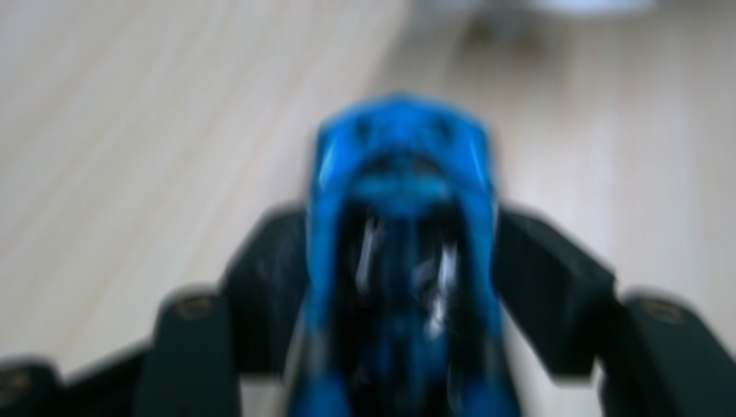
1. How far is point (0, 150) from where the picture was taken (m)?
0.184 m
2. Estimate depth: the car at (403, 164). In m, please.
0.135 m
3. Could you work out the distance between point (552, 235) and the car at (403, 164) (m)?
0.065 m
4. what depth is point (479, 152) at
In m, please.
0.136 m
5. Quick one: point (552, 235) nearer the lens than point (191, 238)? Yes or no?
yes
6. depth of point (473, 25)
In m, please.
0.197 m
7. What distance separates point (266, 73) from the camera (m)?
0.193 m
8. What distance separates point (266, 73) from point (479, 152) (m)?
0.119 m
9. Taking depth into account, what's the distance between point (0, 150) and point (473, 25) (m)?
0.245 m
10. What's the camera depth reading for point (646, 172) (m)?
0.152 m
